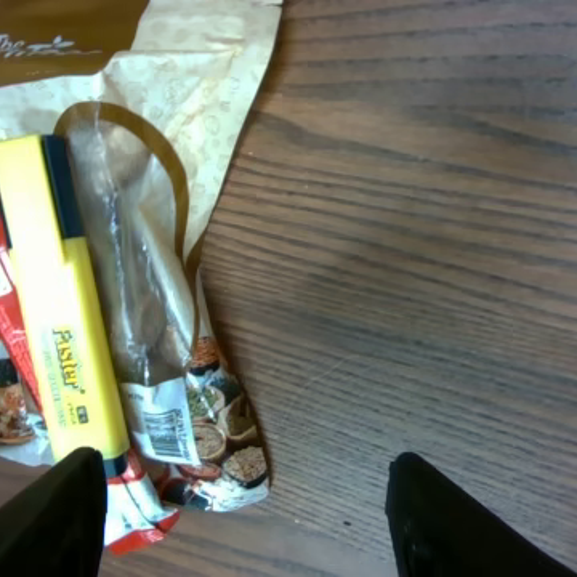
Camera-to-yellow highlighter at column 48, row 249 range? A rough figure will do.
~16 cm
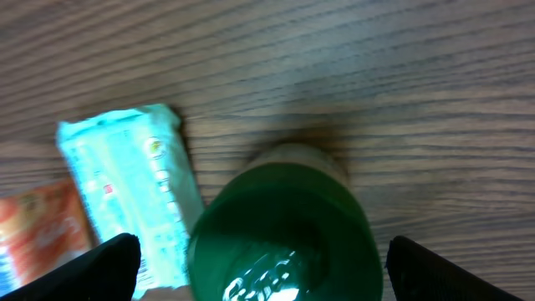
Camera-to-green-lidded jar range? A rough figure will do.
~8 cm
